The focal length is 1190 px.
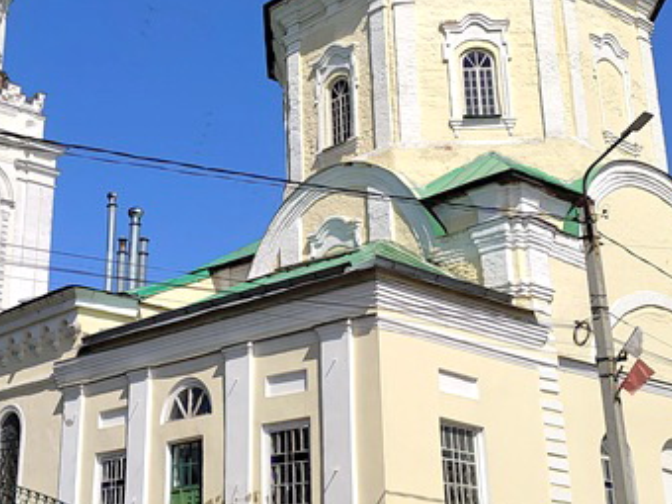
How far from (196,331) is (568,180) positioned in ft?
24.7

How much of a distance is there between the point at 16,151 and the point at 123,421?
53.1 ft

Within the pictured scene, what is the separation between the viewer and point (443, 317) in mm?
18239

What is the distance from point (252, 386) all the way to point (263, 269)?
4.84 m

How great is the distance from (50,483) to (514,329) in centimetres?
912

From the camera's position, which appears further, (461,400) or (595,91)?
(595,91)

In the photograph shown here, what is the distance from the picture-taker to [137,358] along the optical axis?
68.9 ft

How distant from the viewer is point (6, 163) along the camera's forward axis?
34715 millimetres

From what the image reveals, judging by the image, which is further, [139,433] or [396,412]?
[139,433]

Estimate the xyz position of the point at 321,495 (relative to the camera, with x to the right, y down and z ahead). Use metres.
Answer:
(-0.24, 3.44, 17.44)

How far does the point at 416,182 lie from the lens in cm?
2299

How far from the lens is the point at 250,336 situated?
19.1 meters

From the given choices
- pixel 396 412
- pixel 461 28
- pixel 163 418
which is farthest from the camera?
pixel 461 28

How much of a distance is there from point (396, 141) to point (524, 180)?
394 centimetres

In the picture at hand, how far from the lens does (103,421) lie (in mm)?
21542

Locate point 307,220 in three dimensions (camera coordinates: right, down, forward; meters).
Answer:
(-0.56, -0.61, 23.22)

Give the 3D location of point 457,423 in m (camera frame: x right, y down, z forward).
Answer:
(1.73, 2.49, 18.10)

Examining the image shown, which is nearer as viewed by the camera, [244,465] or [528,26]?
[244,465]

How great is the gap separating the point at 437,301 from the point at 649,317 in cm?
571

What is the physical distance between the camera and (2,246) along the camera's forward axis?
34.1 meters

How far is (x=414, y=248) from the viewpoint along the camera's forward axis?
2121 cm

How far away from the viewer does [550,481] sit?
18986 millimetres

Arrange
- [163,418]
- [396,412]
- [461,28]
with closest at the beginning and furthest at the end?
[396,412] → [163,418] → [461,28]
